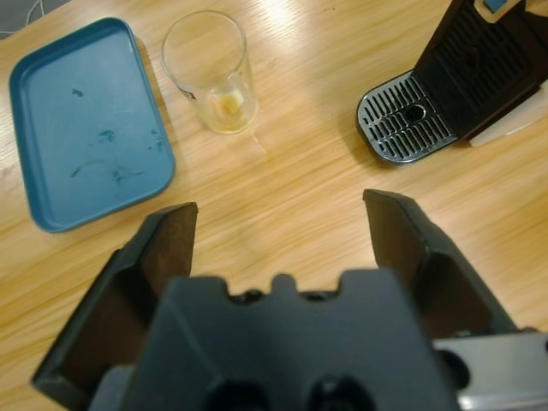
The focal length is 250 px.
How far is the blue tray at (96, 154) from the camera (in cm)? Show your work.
Actual size ≈ 16.7 cm
Opposite edges: (18, 146), (154, 101)
Size in the image = √((154 - 18)² + (146 - 101)²) = 143 px
Distance from the camera = focal length × actual size / size in the image = 250 × 16.7 / 143 = 29.2 cm
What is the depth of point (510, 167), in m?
0.253
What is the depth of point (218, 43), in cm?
24.0
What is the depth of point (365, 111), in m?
0.247
